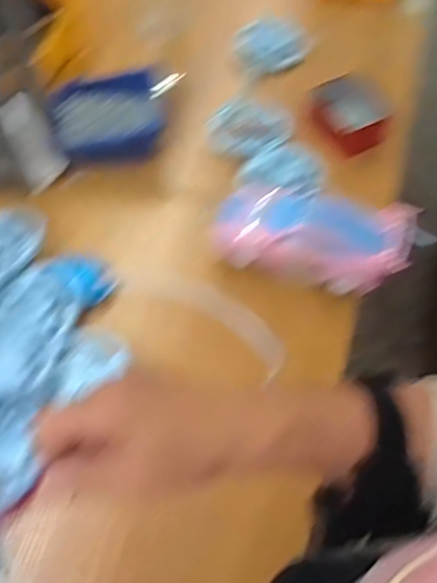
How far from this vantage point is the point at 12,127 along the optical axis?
0.668 meters

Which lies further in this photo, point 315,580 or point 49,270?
point 49,270

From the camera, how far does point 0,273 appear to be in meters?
0.624

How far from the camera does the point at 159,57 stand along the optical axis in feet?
2.694

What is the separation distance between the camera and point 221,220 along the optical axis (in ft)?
2.210

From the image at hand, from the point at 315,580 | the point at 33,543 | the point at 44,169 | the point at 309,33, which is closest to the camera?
the point at 315,580

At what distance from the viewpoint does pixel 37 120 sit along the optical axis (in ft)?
2.232

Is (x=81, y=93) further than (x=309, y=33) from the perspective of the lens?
No

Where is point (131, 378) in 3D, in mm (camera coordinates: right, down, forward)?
(-48, 48, 329)

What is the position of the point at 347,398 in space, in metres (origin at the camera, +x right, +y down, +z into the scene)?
(0.073, 0.060, 0.343)

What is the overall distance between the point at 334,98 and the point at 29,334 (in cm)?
48.0

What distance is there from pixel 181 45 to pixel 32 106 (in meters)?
0.270

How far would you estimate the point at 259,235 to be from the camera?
643 mm

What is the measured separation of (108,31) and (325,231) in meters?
0.432

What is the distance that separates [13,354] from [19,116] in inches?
11.01

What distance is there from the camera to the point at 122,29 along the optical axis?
2.631ft

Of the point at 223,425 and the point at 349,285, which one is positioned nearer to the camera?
the point at 223,425

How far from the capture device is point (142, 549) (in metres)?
0.528

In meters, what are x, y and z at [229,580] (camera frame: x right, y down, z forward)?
(0.009, 0.252, 0.533)

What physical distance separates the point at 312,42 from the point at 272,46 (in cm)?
6.2

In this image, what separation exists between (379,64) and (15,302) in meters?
0.615

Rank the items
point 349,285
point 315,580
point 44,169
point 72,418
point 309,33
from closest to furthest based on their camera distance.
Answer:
1. point 72,418
2. point 315,580
3. point 349,285
4. point 44,169
5. point 309,33

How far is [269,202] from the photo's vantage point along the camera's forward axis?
651mm
